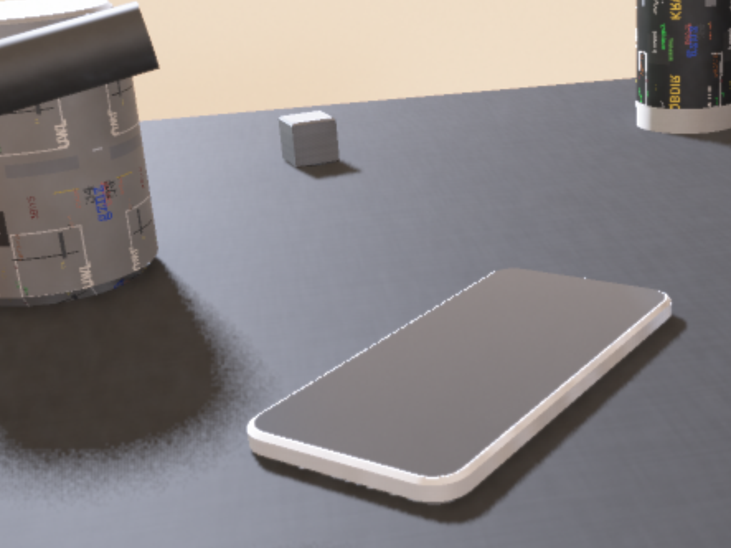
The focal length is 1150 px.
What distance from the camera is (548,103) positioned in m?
0.795

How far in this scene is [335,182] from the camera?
0.634 metres

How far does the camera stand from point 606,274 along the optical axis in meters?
0.462

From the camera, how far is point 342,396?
0.356 meters

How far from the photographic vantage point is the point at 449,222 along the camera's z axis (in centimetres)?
54.8

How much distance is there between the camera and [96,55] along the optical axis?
360 millimetres

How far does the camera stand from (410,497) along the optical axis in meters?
0.308

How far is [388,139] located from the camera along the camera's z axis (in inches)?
28.51
